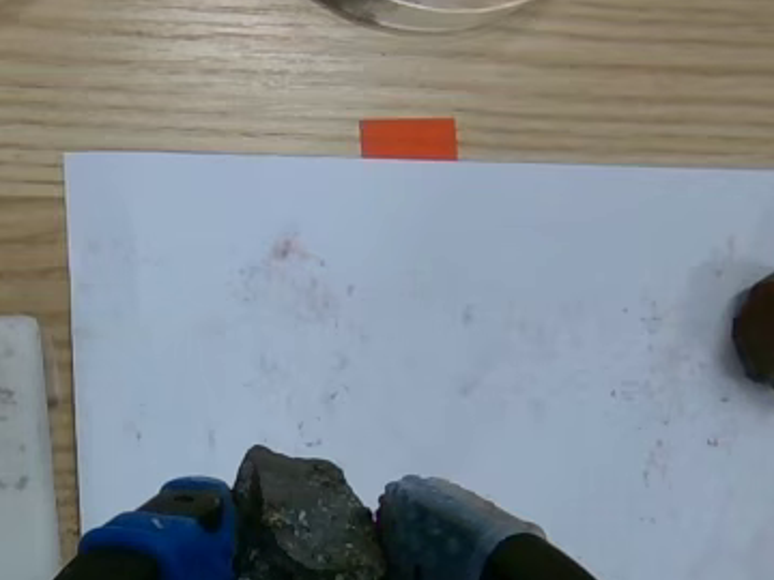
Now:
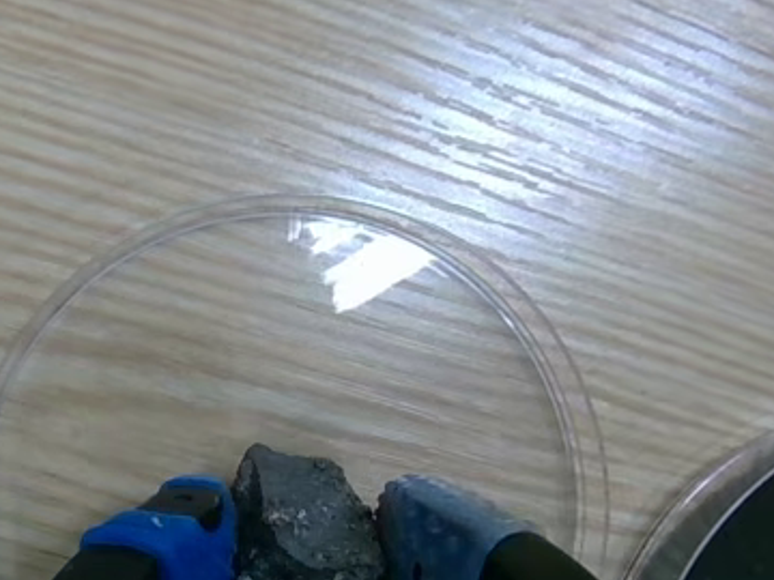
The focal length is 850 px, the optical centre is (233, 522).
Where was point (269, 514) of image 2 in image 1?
moved
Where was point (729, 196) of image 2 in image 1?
out of view
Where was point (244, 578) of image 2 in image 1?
moved
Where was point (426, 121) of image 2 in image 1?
out of view
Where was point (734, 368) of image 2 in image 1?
out of view
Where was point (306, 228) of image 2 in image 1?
out of view
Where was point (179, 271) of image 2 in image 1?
out of view
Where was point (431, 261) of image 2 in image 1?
out of view
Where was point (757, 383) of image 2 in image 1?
out of view
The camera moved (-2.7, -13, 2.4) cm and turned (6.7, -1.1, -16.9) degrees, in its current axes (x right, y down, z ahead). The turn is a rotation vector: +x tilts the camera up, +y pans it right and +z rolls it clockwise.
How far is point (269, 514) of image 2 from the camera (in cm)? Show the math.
In image 1: it moved, so can't triangulate
Depth: about 13.5 cm
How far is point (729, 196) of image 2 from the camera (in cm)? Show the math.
In image 1: out of view, so can't triangulate
Depth: about 13.4 cm
